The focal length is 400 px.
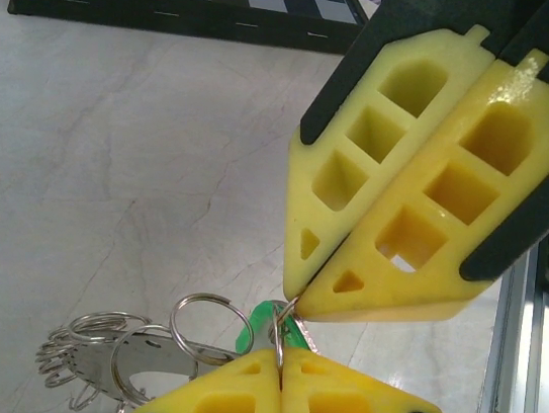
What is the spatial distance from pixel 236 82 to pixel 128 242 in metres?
0.202

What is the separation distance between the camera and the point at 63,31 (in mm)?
371

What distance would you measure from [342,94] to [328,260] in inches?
1.37

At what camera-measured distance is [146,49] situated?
1.269 ft

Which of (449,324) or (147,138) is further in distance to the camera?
(147,138)

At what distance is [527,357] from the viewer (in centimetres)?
29.3

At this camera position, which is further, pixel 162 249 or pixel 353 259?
pixel 162 249

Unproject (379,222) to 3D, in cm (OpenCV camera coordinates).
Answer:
(2.0, 0.3, 7.7)

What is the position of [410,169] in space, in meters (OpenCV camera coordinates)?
(0.026, -0.007, 0.075)

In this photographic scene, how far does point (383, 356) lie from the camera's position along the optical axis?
0.264m

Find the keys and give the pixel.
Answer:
[112, 353]

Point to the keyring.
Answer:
[277, 333]

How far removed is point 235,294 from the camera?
0.264 m

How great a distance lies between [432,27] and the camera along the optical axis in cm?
7.6

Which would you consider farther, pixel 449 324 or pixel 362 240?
pixel 449 324

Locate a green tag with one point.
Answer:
(254, 326)

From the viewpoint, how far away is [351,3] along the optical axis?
46.6 cm

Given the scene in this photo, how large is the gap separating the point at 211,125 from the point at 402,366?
0.245 meters

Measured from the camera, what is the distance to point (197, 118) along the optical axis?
350mm

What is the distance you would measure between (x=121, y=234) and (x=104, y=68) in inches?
6.85
